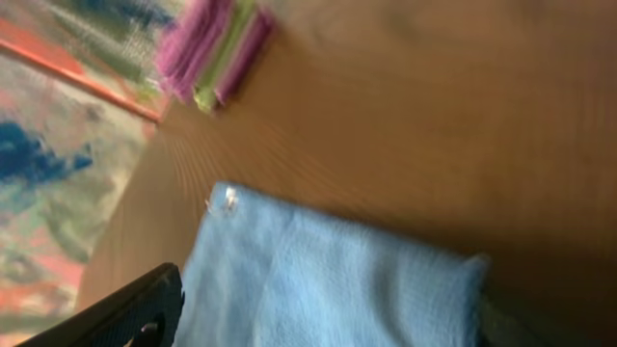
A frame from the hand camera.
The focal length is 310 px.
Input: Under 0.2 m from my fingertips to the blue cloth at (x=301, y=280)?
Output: yes
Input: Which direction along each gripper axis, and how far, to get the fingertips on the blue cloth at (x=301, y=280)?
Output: 0.003 m to the left, then 0.063 m down, then 0.069 m forward
